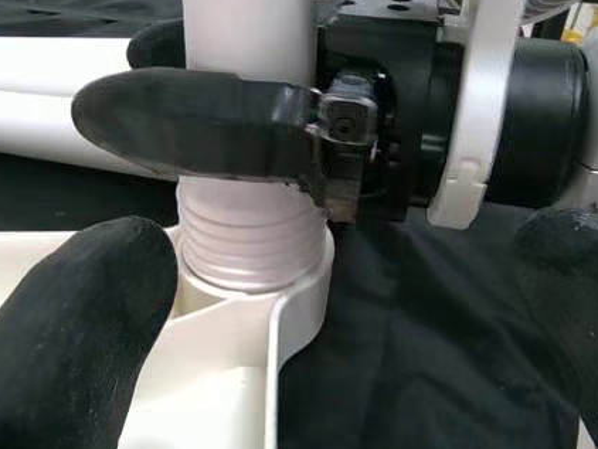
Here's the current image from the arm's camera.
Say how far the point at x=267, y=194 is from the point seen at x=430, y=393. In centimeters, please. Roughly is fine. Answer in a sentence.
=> From the point at x=267, y=194 to the point seen at x=430, y=393 it is 9 cm.
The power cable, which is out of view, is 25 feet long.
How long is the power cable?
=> 25 feet
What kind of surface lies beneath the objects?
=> Black, wrinkled fabric
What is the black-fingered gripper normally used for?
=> Grasping and holding objects
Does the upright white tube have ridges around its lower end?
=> Yes, there are ridges around its lower end.
